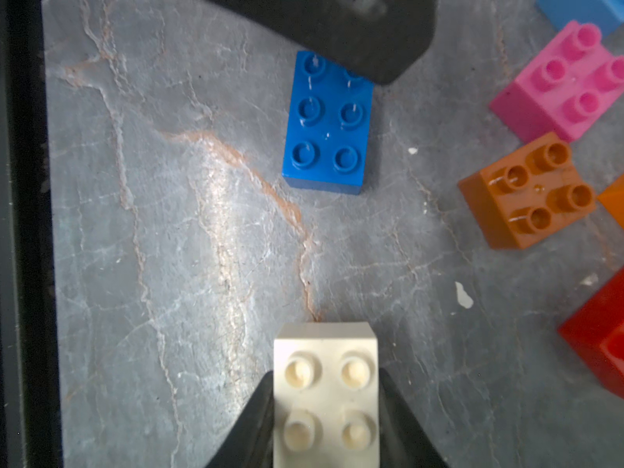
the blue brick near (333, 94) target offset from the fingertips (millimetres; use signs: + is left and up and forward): -2, 87, 51
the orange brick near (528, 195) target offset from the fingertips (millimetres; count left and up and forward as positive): -75, 56, 31
